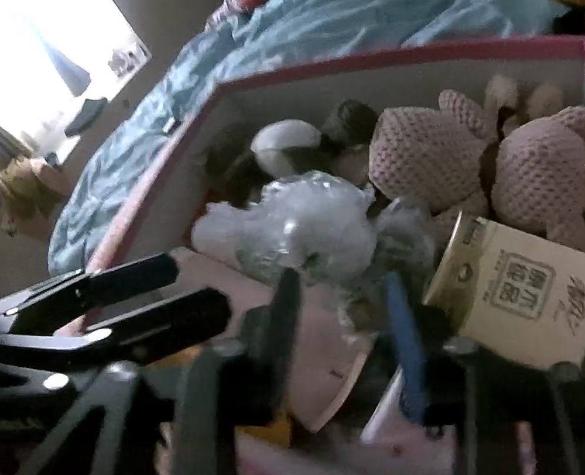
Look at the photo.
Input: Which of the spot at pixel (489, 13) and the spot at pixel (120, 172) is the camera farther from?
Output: The spot at pixel (120, 172).
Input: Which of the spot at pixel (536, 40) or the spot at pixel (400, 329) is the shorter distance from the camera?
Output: The spot at pixel (400, 329).
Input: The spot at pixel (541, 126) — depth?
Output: Approximately 5.0 inches.
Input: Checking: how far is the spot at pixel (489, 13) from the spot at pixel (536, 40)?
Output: Approximately 15.5 inches.
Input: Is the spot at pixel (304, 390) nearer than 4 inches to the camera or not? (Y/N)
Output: N.
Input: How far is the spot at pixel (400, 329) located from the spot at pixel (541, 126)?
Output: Approximately 4.5 inches.
